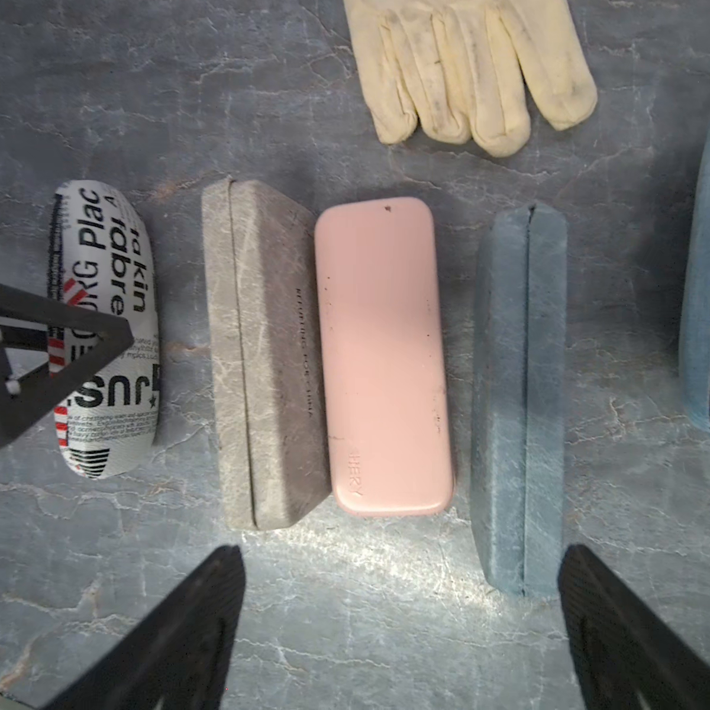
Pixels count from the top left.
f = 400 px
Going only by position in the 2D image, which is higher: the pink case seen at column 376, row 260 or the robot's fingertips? The pink case seen at column 376, row 260
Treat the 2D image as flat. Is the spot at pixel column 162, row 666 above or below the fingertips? Below
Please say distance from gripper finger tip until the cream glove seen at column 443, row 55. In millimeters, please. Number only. 264
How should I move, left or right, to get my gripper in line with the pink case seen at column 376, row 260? left
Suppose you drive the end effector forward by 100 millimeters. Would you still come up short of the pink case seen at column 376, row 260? Yes
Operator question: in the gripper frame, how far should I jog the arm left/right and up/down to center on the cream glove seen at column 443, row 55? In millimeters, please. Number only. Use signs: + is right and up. [27, 127]
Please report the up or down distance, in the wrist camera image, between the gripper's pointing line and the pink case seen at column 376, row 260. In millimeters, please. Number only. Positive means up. 29
